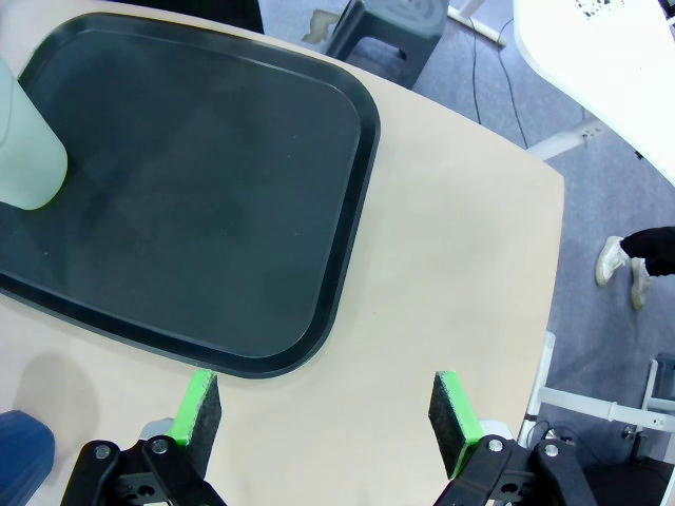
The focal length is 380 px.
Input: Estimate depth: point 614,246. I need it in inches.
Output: Approx. 56.1 inches
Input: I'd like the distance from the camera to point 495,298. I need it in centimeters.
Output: Approx. 33.9 centimeters
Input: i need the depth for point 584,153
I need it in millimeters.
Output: Approx. 1548 millimeters
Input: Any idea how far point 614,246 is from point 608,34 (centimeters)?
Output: Approx. 129.3 centimeters
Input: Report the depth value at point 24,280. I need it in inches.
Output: Approx. 9.1 inches
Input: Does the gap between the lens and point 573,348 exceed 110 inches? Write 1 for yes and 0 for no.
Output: 0
